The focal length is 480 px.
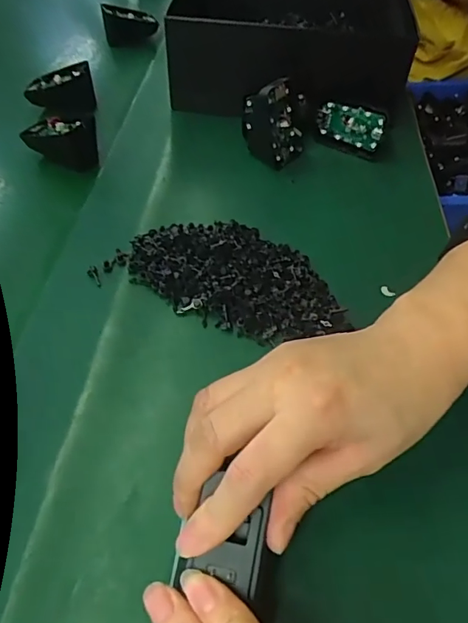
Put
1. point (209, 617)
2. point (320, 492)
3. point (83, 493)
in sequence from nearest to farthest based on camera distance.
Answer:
point (209, 617) → point (320, 492) → point (83, 493)

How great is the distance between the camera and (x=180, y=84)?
0.495 m

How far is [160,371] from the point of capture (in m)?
0.295

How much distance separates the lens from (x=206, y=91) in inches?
19.70

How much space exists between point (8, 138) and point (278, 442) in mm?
1485

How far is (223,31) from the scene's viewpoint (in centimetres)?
42.8

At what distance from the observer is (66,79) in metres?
0.475

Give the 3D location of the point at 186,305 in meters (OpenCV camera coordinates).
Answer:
(-0.032, -0.004, 0.323)

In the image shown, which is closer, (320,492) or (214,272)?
(320,492)

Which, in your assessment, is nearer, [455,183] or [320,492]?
[320,492]

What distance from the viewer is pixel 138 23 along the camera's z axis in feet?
1.925

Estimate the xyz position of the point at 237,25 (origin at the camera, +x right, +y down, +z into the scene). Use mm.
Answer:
(3, -251, 422)

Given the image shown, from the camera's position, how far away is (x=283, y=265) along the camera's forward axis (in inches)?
13.67

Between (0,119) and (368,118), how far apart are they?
124.1 centimetres

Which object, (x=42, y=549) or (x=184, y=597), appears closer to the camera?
(x=184, y=597)

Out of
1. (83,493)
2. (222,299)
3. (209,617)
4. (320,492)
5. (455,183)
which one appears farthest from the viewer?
(455,183)

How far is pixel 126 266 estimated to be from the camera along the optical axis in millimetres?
344

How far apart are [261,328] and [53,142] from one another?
25.2cm

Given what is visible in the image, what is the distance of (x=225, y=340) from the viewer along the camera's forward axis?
1.027 feet

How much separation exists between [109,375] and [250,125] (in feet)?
0.932

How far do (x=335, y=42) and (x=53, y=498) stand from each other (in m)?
0.447

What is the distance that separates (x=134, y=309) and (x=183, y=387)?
0.221 ft

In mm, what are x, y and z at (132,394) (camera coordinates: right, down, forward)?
(-60, 49, 283)
